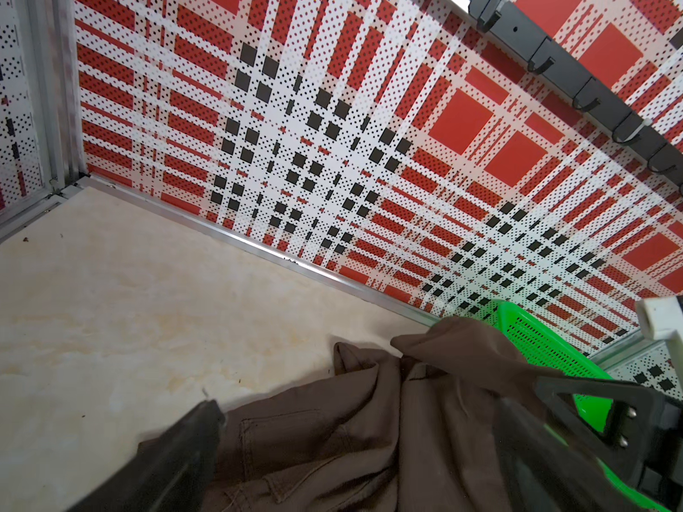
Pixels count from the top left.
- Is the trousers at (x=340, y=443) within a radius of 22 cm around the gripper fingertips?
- No
